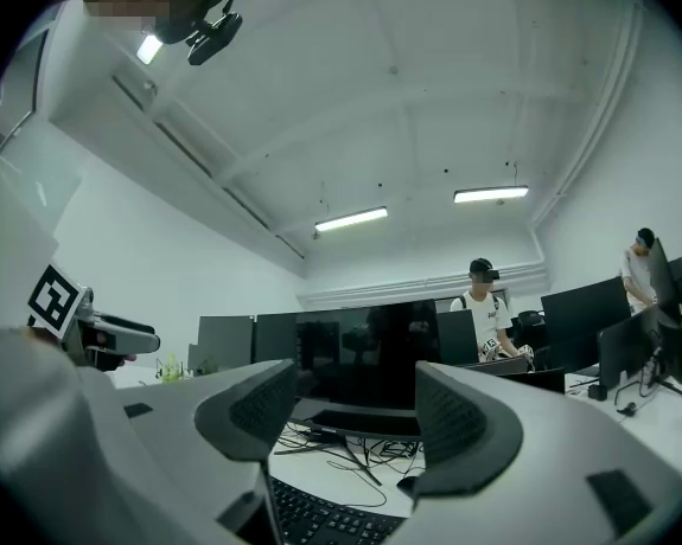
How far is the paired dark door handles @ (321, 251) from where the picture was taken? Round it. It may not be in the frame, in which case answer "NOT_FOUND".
NOT_FOUND
Can you tell how far the spot at (311, 283) is from the camera? Round it.
4.5 m
Where in the image do you see a person, and how far from the camera (in m)? It may not be in the frame, in which case answer "NOT_FOUND".
(482, 311), 1.1 m
